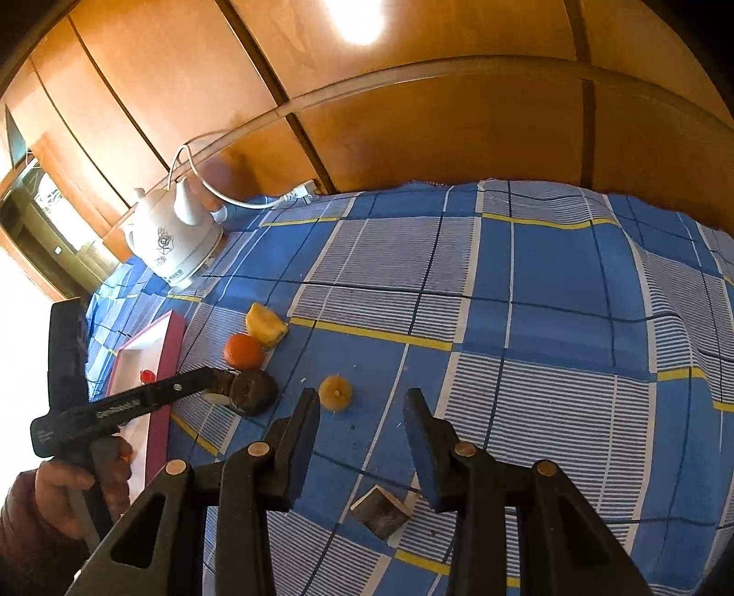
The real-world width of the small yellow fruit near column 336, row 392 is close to 0.027 metres.
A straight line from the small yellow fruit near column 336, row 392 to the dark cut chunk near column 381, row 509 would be 0.091 metres long.
